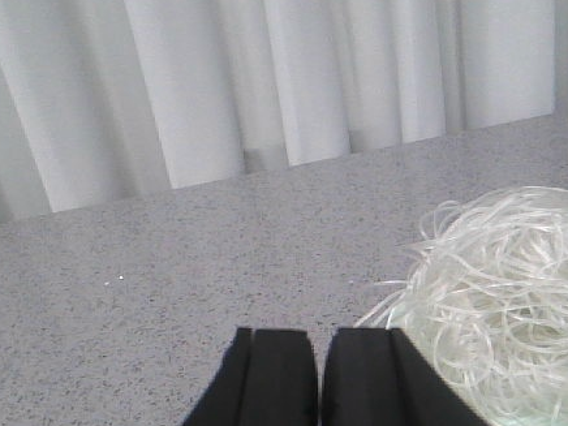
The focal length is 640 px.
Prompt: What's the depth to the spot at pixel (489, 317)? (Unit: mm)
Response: Roughly 321 millimetres.

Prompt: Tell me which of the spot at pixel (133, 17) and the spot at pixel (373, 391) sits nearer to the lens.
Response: Pretty sure it's the spot at pixel (373, 391).

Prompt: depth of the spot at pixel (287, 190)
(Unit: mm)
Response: The depth is 648 millimetres.

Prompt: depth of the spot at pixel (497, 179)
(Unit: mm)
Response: About 582 millimetres.

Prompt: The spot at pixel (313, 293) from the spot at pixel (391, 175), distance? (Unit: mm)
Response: Straight line: 210 millimetres.

